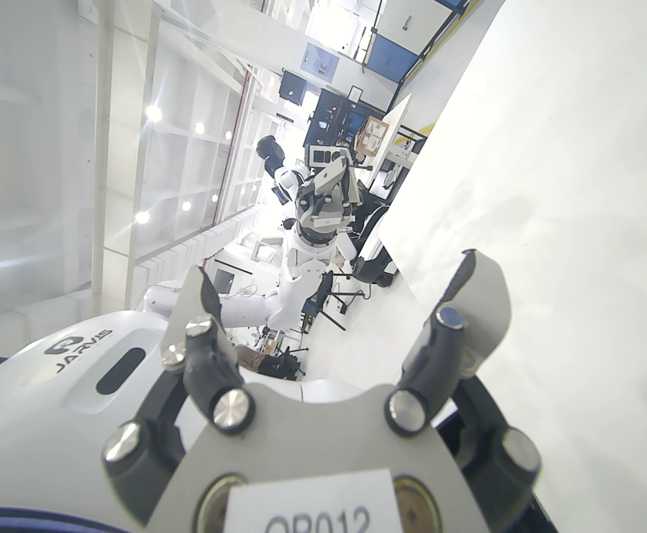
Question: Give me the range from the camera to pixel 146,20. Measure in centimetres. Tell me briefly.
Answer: Somewhere near 259.3 cm.

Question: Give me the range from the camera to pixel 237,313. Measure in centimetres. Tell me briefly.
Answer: Depth: 56.8 cm.

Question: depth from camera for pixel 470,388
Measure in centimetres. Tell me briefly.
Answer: Roughly 8.0 cm.

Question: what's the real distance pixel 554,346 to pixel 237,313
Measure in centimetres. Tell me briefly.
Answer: They're about 58.6 cm apart.

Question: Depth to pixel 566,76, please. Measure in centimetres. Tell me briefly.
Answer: 25.0 cm from the camera.

